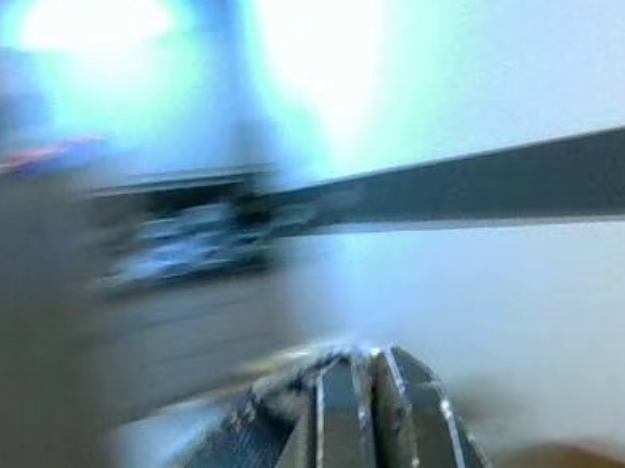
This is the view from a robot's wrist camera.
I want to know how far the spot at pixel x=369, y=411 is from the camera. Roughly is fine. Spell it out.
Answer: Eight centimetres.
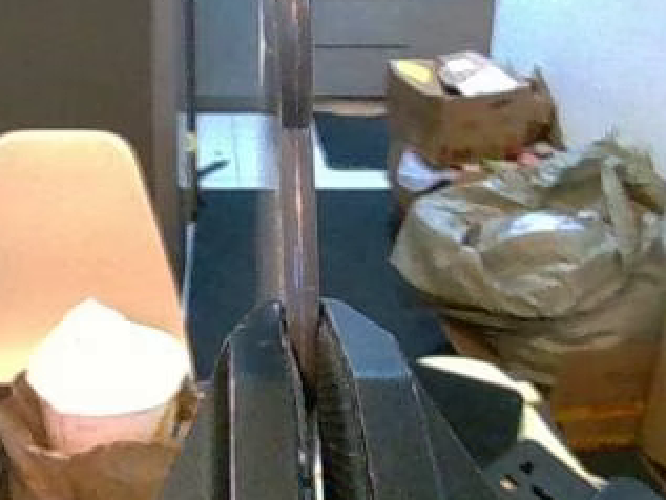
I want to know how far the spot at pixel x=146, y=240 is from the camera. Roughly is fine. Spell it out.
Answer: One hundred fourteen centimetres.
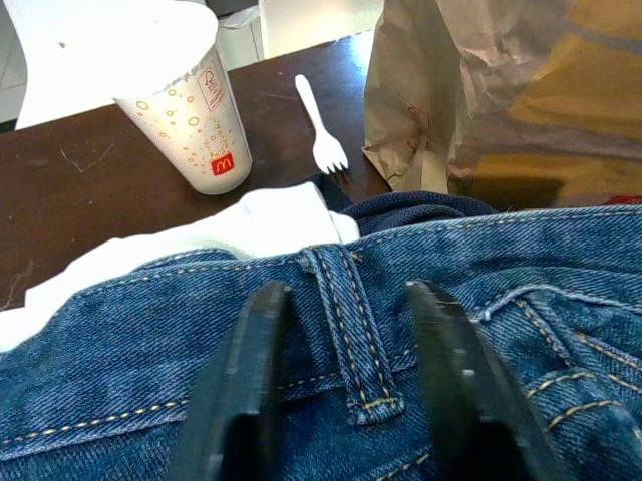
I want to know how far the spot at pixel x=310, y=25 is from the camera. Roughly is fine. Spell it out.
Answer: Eighty-one centimetres.
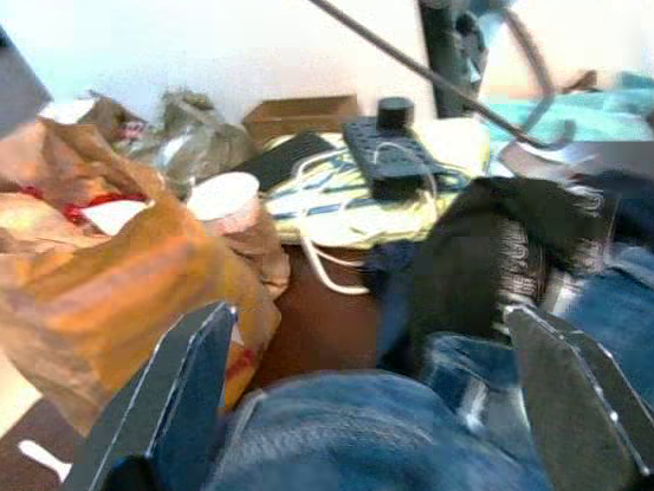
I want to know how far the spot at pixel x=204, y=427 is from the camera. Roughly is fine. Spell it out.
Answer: Nine centimetres.
